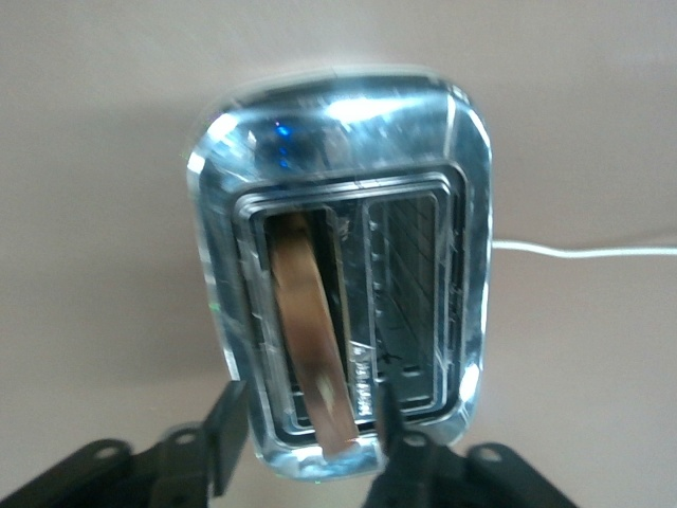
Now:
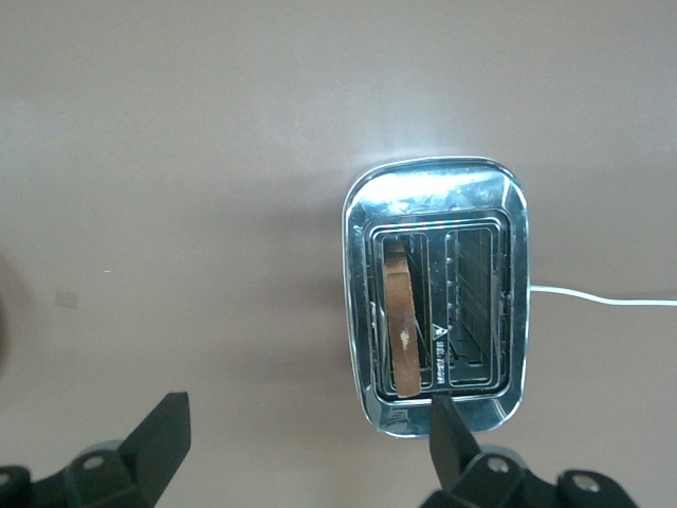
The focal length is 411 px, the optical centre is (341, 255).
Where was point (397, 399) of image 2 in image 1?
[306, 441]
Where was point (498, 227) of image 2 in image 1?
[447, 189]
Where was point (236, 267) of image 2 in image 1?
[80, 241]
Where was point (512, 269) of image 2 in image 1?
[466, 253]
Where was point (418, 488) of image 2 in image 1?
hidden
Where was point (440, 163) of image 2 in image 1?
[350, 82]
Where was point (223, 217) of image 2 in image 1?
[45, 171]
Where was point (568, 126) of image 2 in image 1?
[531, 27]
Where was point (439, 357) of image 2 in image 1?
[362, 382]
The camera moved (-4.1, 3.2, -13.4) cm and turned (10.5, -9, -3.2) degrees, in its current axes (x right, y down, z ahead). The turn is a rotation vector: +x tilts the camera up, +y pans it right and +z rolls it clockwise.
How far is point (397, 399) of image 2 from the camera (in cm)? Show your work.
In image 1: (306, 441)
Lens distortion: small
Corrected for the turn = (306, 441) rotated by (-10.5, 9, 3.2) degrees = (357, 540)
Shift in y = 540 - 399 = 141 px
Pixels from centre = 540 - 255 = 285 px
Depth = (focal length * move down - pixels from centre * move ahead) / shift = (411 * 3.2 - 285 * (-13.4)) / 141 = (1315.2 - (-3819)) / 141 = 5134.2 / 141 = 36.4 cm
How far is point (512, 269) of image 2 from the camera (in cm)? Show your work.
In image 1: (466, 253)
Lens distortion: small
Corrected for the turn = (466, 253) rotated by (-10.5, 9, 3.2) degrees = (542, 341)
Shift in y = 341 - 269 = 72 px
Pixels from centre = 341 - 255 = 86 px
Depth = (focal length * move down - pixels from centre * move ahead) / shift = (411 * 3.2 - 86 * (-13.4)) / 72 = (1315.2 - (-1152.4)) / 72 = 2467.6 / 72 = 34.3 cm
